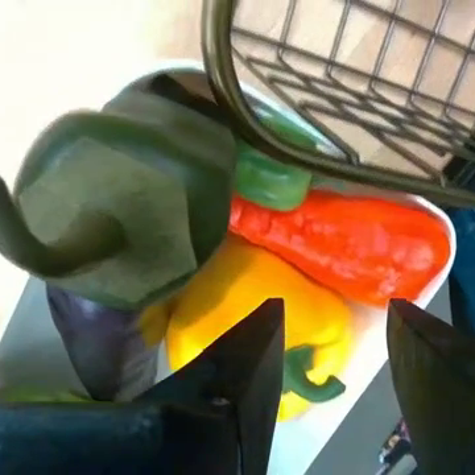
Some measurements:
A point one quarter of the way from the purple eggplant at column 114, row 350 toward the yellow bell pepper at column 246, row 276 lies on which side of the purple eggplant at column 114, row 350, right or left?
Right
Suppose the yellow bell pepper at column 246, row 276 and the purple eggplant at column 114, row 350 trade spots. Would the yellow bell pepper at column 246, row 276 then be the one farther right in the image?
No
